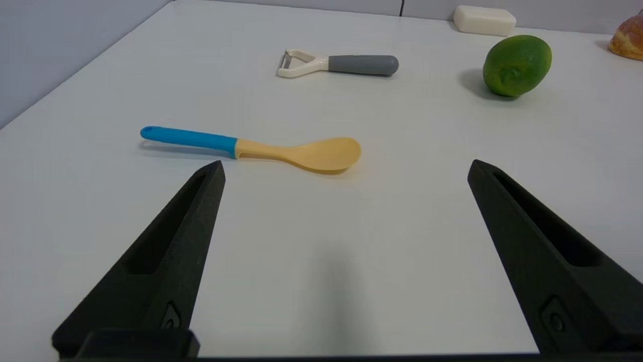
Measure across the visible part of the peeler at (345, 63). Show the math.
Real size ≈ 14.4 cm
Endpoints: (279, 63), (398, 63)
Size in the image = 398 − 279 = 119 px
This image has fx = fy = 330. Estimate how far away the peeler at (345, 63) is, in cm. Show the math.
Distance from the camera = focal length × real size ÷ size in the image = 330 × 14.4 ÷ 119 = 39.9 cm
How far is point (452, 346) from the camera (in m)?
0.17
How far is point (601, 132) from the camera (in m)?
0.34
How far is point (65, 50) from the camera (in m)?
0.34
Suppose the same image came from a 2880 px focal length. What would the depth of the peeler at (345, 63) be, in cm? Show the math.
Distance from the camera = focal length × real size ÷ size in the image = 2880 × 14.4 ÷ 119 = 348.5 cm
